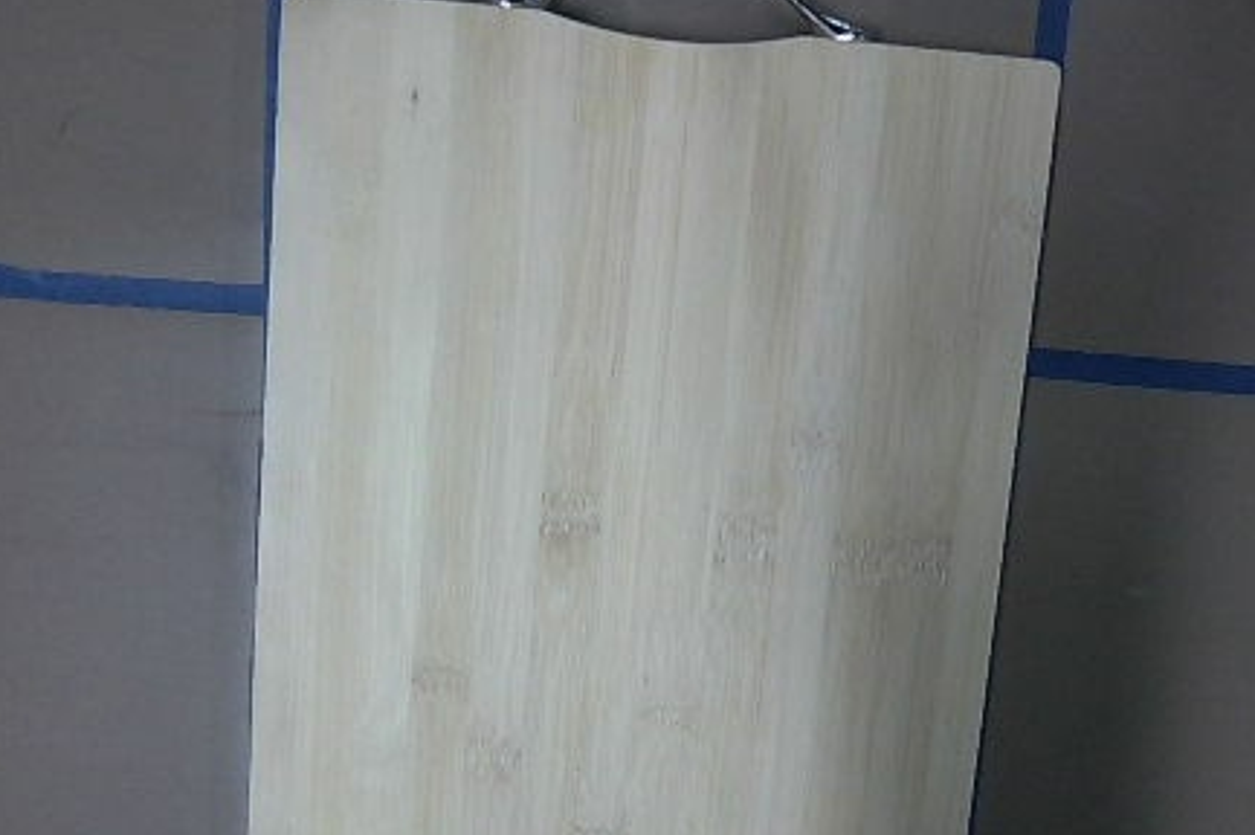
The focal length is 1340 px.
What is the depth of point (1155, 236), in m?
0.43
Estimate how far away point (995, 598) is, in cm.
44.4
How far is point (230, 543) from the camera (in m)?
0.46
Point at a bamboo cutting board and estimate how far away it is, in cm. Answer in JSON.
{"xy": [650, 326], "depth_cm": 43.2}
